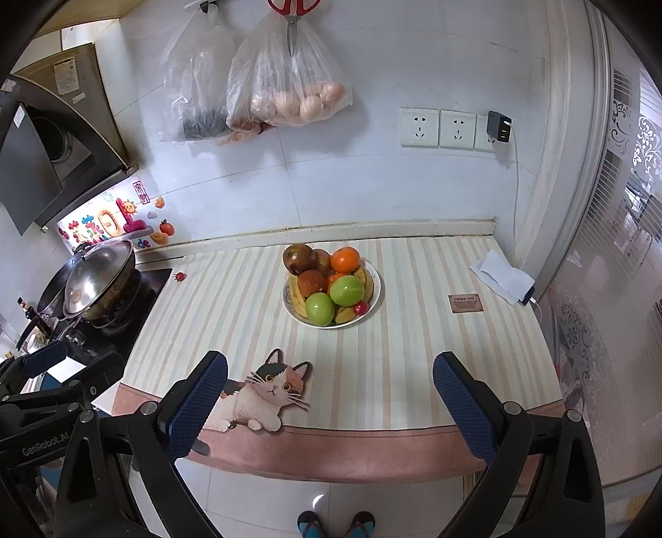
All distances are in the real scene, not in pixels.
| range the spot at (342,385) to the spot at (337,248) | 37 cm |
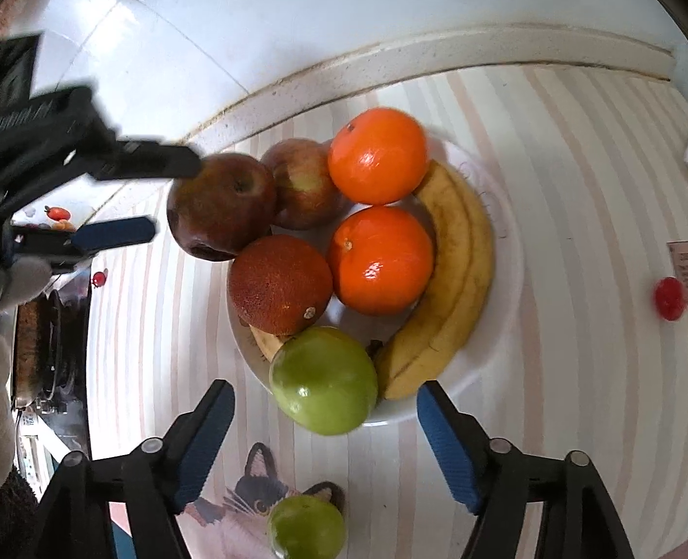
| range the spot at (465,247) to the spot at (444,458) | 11 cm |
